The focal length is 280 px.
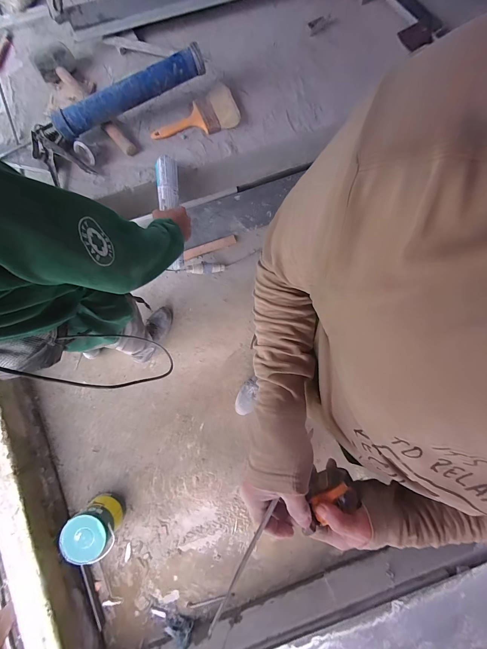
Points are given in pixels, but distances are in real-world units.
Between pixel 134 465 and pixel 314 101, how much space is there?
1.553 m

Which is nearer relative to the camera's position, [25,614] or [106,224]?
[106,224]

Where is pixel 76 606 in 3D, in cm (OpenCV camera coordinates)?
(-69.9, 118.2, 118.0)

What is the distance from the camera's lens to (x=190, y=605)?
1.273m

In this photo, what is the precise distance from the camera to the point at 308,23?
736 millimetres

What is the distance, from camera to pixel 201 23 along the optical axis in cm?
71.2

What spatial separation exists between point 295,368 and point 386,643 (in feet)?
4.476

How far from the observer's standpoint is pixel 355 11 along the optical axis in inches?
30.11

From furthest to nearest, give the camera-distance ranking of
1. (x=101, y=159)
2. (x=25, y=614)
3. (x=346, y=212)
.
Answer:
1. (x=25, y=614)
2. (x=101, y=159)
3. (x=346, y=212)

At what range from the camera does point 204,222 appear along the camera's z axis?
4.403 ft

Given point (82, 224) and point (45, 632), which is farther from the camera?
point (45, 632)

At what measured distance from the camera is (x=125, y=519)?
4.250 ft

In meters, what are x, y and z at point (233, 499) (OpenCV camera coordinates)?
(-0.048, 0.840, 1.350)

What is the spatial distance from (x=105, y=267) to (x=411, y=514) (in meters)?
0.488

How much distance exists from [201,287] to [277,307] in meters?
1.131

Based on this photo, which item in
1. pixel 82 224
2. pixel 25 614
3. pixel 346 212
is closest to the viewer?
pixel 346 212

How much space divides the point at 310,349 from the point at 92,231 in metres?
0.315

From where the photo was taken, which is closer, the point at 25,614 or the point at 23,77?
the point at 23,77

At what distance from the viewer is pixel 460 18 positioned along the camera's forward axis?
2.864 ft

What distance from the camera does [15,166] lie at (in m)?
0.665

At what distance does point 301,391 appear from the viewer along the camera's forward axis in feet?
1.134

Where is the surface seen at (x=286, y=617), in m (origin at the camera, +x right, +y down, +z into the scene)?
(0.176, 1.198, 1.152)

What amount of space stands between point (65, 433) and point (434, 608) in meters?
1.644
